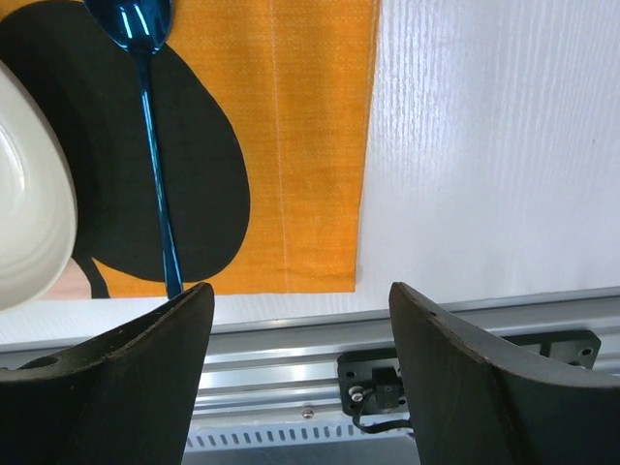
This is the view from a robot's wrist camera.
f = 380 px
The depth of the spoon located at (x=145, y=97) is 0.193 m.
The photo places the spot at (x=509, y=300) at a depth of 0.275 m.
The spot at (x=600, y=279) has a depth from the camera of 0.265 m.
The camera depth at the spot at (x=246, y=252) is 0.243 m.
